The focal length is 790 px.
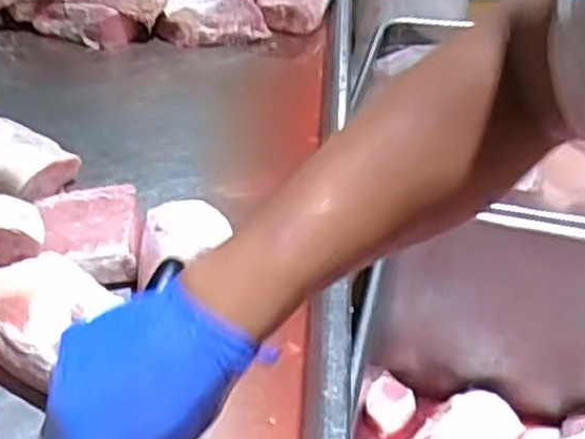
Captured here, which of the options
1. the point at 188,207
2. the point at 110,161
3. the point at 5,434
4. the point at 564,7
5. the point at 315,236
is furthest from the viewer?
the point at 110,161

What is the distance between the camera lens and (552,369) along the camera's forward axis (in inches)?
55.49

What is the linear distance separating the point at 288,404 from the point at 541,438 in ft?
2.560

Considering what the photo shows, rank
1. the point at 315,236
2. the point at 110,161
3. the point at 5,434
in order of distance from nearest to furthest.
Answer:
the point at 315,236
the point at 5,434
the point at 110,161

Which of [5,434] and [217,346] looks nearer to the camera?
[217,346]

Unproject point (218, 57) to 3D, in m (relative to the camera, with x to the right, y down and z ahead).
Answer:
(-0.136, -0.294, 1.442)

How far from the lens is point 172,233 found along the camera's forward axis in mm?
878

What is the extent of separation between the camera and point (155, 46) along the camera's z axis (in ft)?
4.758

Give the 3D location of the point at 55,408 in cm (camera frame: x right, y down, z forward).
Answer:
(-12.0, 9.6, 38.5)

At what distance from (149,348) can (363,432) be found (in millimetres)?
1084

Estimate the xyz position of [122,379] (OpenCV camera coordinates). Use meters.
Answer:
(-0.085, 0.080, 0.383)

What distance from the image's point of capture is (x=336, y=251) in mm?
401

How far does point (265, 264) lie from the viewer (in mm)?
393

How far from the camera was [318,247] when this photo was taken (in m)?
0.398

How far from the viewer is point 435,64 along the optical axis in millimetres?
422

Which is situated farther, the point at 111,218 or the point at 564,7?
the point at 111,218

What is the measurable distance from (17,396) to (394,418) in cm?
82.2

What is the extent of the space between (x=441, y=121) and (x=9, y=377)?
526mm

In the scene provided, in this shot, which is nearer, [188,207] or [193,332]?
[193,332]

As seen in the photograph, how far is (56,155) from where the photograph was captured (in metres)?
1.027

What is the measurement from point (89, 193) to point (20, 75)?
67.3cm

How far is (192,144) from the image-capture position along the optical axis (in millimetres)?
1146

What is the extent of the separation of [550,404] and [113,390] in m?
1.224
